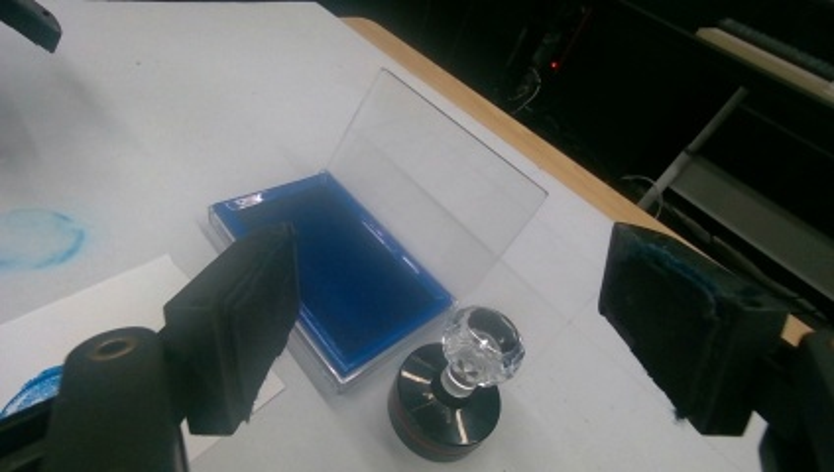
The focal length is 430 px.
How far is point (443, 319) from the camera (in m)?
0.26
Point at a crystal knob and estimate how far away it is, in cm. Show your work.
Location: (482, 339)
Edges: (443, 352), (524, 352)
Span in the image = 524 - 443 = 81 px
Actual span ≈ 3.2 cm
Distance from the camera = focal length × actual span / span in the image = 430 × 3.2 / 81 = 17.0 cm
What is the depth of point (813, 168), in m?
1.22
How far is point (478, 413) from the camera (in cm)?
19.8
